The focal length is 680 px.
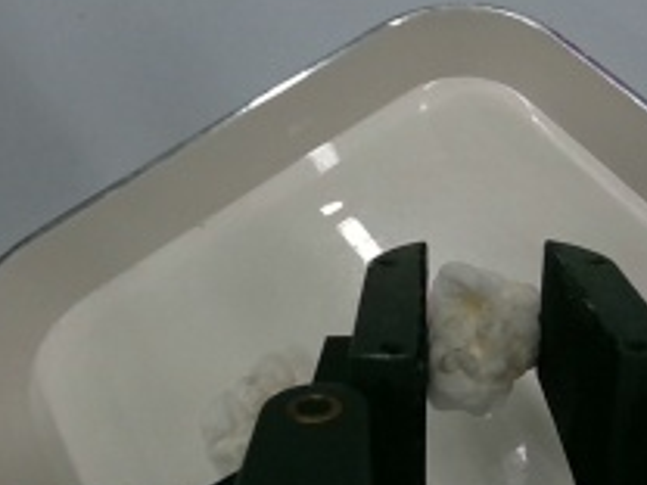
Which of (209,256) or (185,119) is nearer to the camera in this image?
(209,256)

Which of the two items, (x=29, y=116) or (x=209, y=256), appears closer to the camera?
(x=209, y=256)

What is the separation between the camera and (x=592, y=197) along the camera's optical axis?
14.6 centimetres

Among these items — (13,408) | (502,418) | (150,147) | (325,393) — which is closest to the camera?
(325,393)

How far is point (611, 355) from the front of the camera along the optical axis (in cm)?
7.1

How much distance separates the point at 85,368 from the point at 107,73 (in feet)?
0.302

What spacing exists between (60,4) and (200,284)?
0.122m

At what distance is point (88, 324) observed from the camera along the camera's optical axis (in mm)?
160

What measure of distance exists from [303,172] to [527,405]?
7.9 cm

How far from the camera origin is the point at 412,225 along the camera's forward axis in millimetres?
154

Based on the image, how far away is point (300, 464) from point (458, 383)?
3.2 cm

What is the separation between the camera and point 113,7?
0.222 metres

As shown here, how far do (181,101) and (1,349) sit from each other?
7.9 cm

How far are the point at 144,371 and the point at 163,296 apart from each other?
0.018m

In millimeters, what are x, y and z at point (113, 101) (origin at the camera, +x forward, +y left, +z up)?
(199, 57, 39)

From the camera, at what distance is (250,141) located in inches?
6.46

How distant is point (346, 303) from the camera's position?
0.147 metres

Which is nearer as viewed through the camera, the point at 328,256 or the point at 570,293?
the point at 570,293

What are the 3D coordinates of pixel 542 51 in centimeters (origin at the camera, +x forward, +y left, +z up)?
(15.3, -5.1, 4.5)

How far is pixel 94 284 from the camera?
0.164 metres

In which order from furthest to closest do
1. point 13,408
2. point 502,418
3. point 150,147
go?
point 150,147
point 13,408
point 502,418

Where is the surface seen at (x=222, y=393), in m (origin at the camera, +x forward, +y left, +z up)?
(0.142, 0.020, -0.031)

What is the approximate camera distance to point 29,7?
0.230 m
